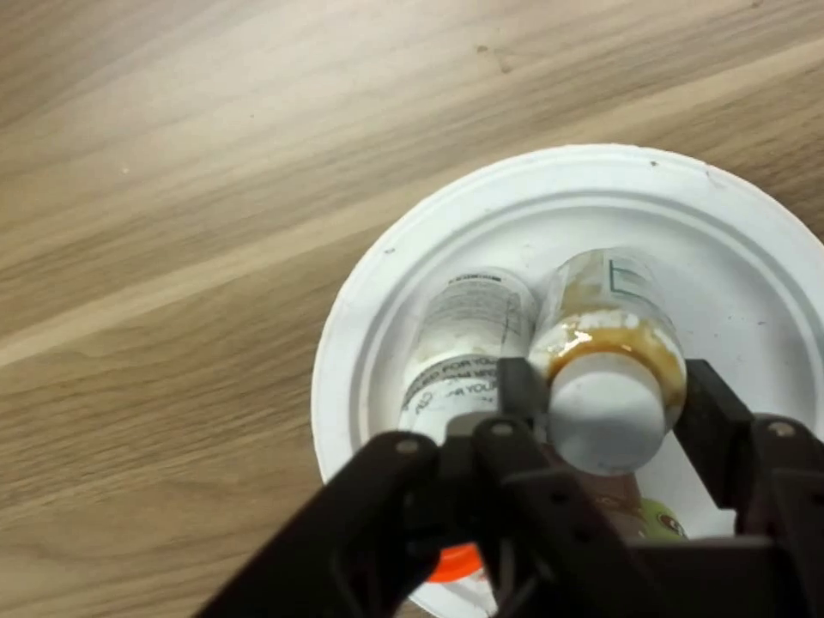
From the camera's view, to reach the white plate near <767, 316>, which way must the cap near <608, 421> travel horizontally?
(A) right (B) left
(A) right
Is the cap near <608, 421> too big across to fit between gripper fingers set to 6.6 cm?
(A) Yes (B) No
(B) No
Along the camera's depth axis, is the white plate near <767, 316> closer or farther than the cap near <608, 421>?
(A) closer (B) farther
(B) farther
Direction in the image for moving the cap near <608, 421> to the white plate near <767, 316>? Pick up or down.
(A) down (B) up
(B) up
